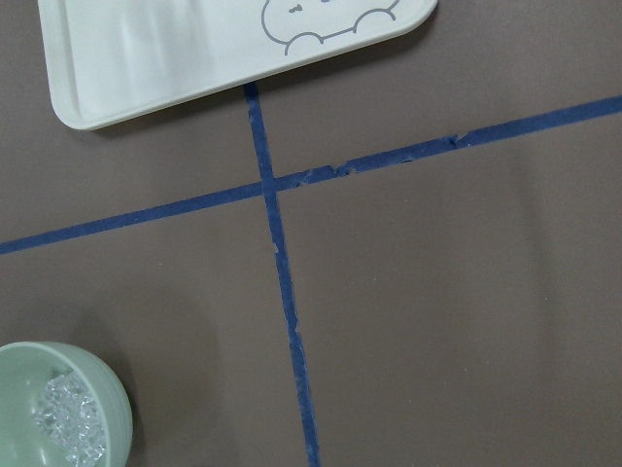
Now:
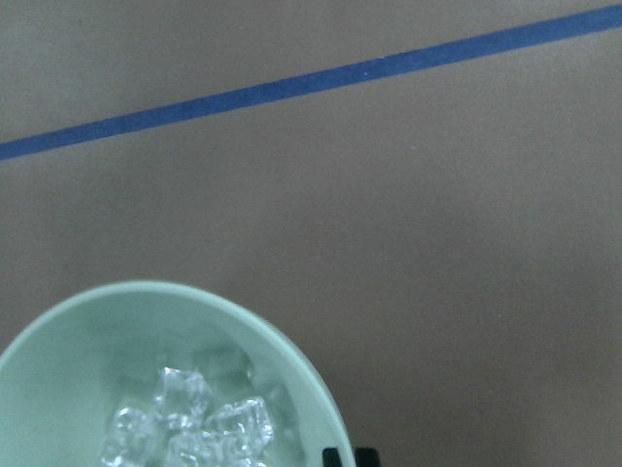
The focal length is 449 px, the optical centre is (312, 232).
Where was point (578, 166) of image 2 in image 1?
[235, 278]
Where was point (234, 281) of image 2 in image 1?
[75, 341]
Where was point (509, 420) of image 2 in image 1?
[206, 413]
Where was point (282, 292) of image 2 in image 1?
[99, 347]
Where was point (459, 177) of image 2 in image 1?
[180, 283]
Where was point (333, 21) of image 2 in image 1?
[115, 188]
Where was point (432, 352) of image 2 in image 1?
[171, 379]
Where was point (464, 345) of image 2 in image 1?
[185, 375]
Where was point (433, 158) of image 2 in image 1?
[168, 271]
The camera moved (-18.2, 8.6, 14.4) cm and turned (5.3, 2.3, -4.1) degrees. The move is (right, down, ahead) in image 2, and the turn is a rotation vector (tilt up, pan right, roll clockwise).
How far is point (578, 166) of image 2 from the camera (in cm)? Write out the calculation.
In image 1: (235, 278)
Lens distortion: small
With the camera's turn undone = (235, 278) rotated by (-5.3, -2.3, 4.1) degrees = (210, 315)
Shift in x = 210 − 578 = -368 px
Pixels from centre = 210 − 312 = -102 px
Depth = (focal length × move right − pixels from centre × move ahead) / shift = (449 × (-18.2) − (-102) × 14.4) / (-368) = (-8171.8 − (-1468.8)) / (-368) = -6703 / (-368) = 18.2 cm
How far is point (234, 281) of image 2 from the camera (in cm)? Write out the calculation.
In image 1: (75, 341)
Lens distortion: small
With the camera's turn undone = (75, 341) rotated by (-5.3, -2.3, 4.1) degrees = (36, 370)
Shift in x = 36 − 234 = -198 px
Pixels from centre = 36 − 312 = -276 px
Depth = (focal length × move right − pixels from centre × move ahead) / shift = (449 × (-18.2) − (-276) × 14.4) / (-198) = (-8171.8 − (-3974.4)) / (-198) = -4197.4 / (-198) = 21.2 cm
